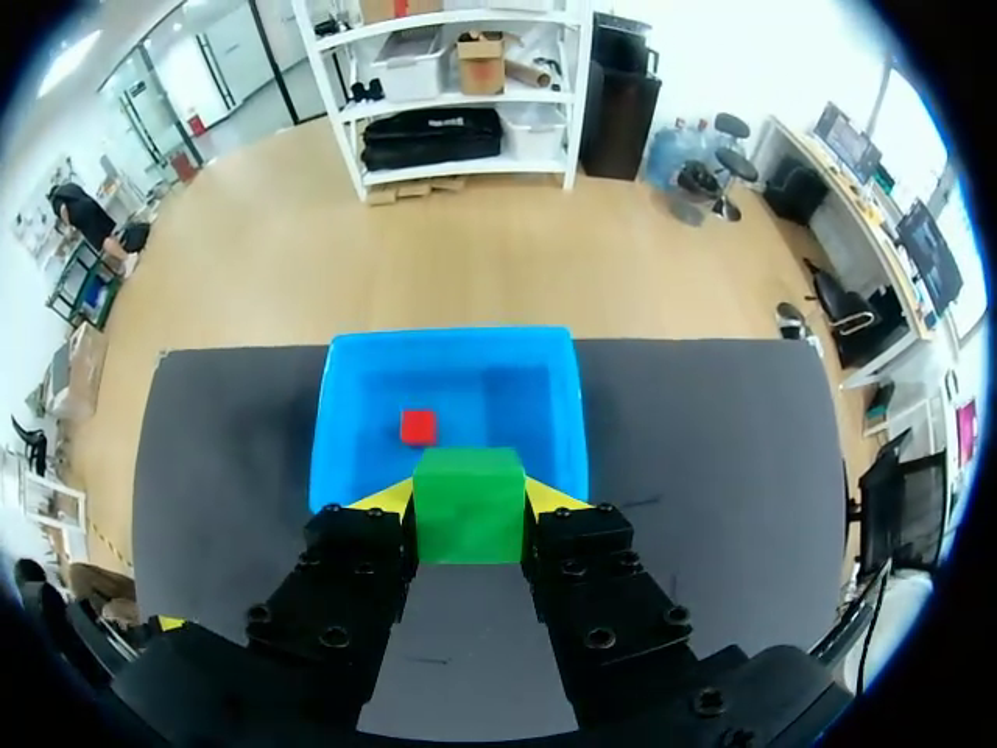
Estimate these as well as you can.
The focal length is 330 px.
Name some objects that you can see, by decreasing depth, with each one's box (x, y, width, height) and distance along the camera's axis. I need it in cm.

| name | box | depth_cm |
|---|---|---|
| white metal shelf | [363, 154, 204, 33] | 143.7 |
| black bag | [361, 108, 141, 62] | 132.4 |
| white plastic bin | [497, 103, 70, 58] | 126.0 |
| white metal shelf | [340, 79, 233, 43] | 105.0 |
| blue plastic bin | [308, 327, 281, 184] | 33.9 |
| red cube | [400, 410, 36, 37] | 29.7 |

